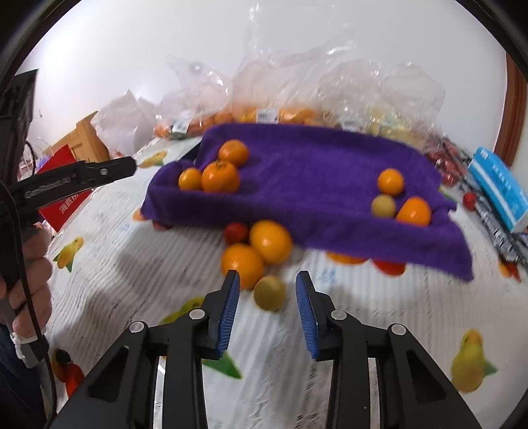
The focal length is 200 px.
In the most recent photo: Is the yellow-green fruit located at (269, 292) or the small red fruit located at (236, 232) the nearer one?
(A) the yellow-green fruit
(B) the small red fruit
(A) the yellow-green fruit
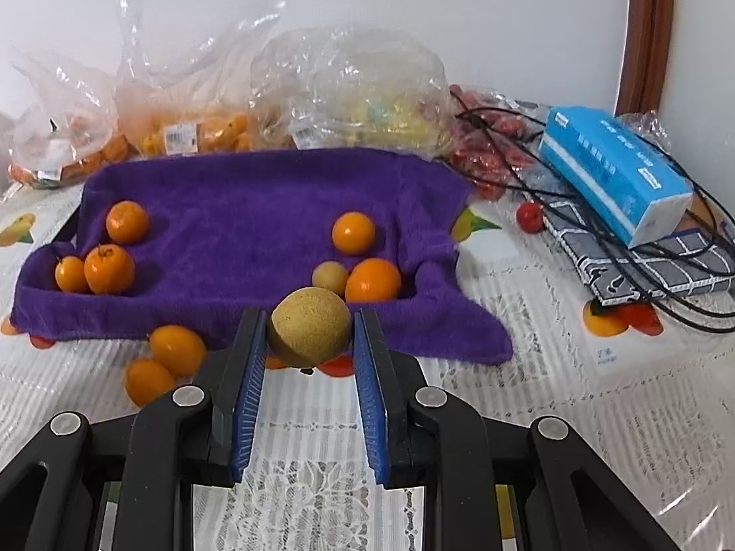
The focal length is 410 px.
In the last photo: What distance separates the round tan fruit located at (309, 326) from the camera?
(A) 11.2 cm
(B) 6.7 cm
(A) 11.2 cm
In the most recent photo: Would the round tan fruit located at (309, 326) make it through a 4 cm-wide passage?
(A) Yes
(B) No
(A) Yes
